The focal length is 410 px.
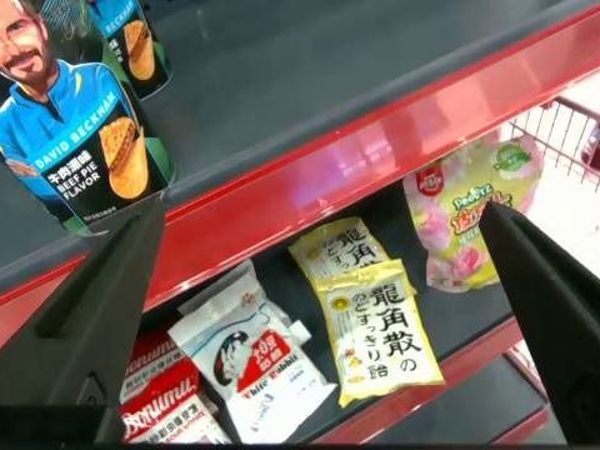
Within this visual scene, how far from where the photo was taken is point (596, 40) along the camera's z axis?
0.832 ft

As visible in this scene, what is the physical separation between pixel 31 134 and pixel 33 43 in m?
0.034

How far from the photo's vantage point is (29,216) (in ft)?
0.722

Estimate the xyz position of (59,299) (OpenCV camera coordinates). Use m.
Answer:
(-0.051, 0.016, 0.086)

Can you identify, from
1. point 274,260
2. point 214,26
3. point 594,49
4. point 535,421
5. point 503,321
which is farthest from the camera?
point 535,421

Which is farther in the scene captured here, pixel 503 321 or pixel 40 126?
pixel 503 321

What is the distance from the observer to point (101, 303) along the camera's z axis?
8.8 cm

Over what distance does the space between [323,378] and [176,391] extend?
191mm

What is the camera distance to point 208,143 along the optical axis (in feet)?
0.751

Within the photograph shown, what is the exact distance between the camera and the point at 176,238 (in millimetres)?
204

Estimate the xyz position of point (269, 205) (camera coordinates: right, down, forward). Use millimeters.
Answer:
(-16, -10, 215)

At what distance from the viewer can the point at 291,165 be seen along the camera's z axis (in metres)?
0.213

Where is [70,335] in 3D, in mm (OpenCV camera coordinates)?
(-45, 22, 79)

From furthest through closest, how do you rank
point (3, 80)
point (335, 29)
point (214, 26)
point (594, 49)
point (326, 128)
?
point (214, 26) → point (335, 29) → point (594, 49) → point (326, 128) → point (3, 80)

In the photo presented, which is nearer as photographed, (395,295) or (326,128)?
(326,128)

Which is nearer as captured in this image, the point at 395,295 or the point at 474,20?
the point at 474,20

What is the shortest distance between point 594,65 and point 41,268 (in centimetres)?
33.3

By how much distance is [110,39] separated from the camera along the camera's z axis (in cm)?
26.0

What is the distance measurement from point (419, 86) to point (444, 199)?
1.011 feet

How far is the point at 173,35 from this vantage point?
0.371 m

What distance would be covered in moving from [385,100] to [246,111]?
0.262ft

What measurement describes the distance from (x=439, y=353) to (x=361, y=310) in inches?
4.51

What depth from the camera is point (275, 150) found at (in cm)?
21.1
